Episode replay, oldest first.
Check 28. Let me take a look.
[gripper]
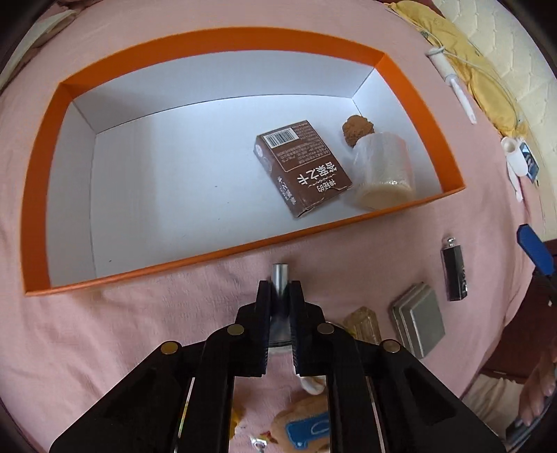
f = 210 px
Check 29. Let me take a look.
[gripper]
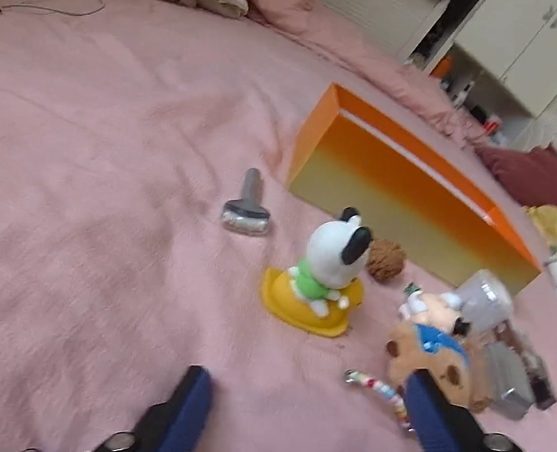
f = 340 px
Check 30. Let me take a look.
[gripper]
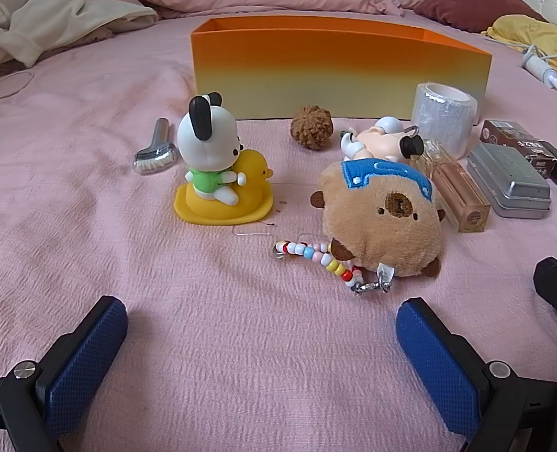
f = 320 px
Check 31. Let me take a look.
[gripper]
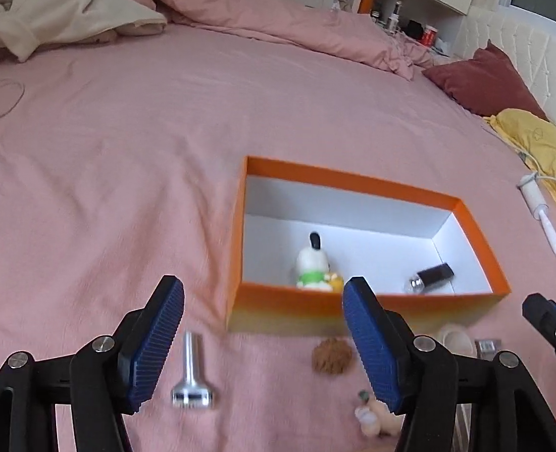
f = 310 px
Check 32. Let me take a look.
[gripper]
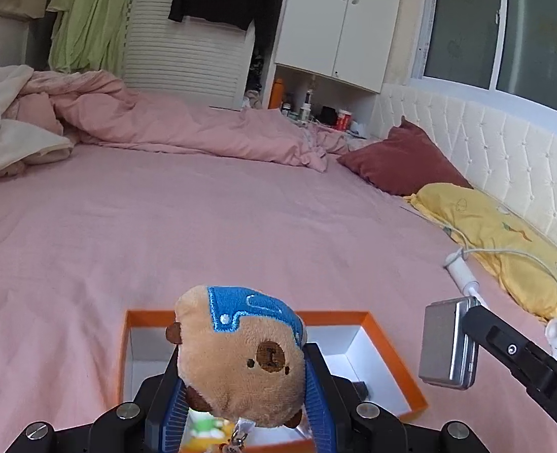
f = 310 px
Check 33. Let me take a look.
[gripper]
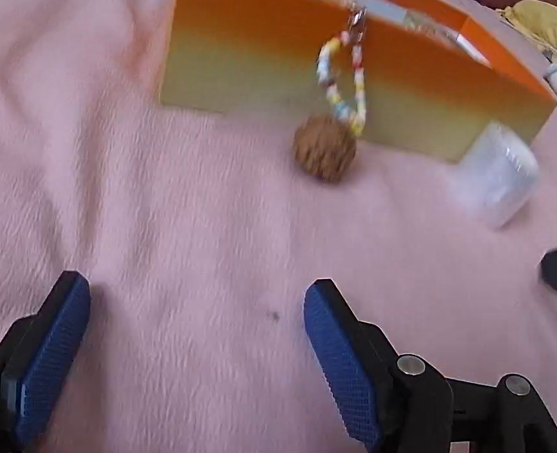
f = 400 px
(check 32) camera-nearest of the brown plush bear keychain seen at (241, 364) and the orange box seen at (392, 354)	brown plush bear keychain
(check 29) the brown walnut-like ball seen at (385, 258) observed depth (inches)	8
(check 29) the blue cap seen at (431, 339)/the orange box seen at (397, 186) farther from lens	orange box
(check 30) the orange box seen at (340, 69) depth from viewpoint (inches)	8
